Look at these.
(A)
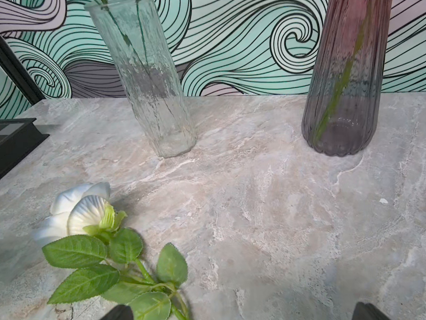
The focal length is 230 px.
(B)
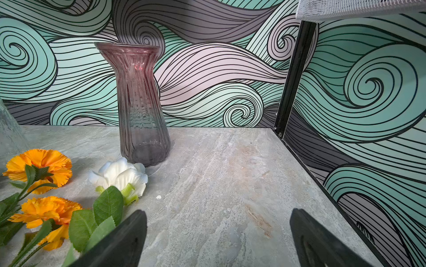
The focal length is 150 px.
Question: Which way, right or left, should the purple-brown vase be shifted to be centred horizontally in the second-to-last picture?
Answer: left

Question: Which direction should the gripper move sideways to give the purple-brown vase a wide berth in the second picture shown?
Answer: right

